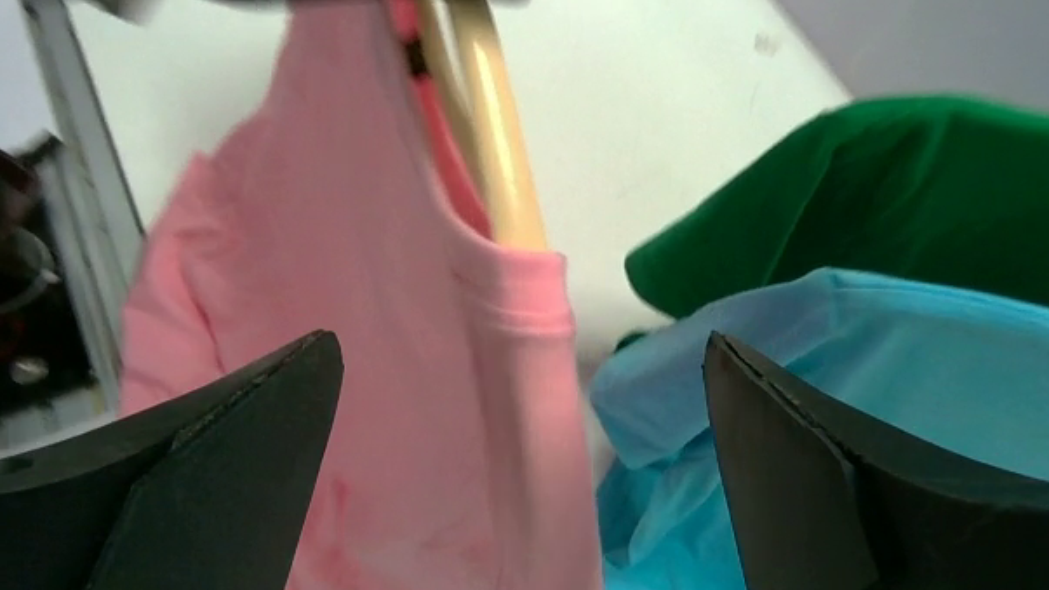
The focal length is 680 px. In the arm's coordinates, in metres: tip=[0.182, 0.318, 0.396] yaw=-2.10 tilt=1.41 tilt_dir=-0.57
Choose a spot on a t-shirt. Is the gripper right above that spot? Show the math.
T-shirt: at (961, 192)
Where the gripper would land: (516, 359)
Offset right in the image ~ 0.194 m
Offset up in the image ~ 0.111 m
Image right, in the arm's axes = (cos(yaw), sin(yaw)) = (cos(-2.10), sin(-2.10)) = (-0.505, -0.863)
Image up, in the arm's axes = (-sin(yaw), cos(yaw)) = (0.863, -0.505)
Move = offset right * image right + offset up * image up = 0.194 * (-0.505, -0.863) + 0.111 * (0.863, -0.505) = (-0.002, -0.223) m
New position = tip + move = (0.182, 0.318) + (-0.002, -0.223) = (0.180, 0.095) m
Length of the move = sqrt((-0.002)**2 + (-0.223)**2) = 0.223 m
Lined up (within 0.02 m)? 0.223 >= 0.02, so no
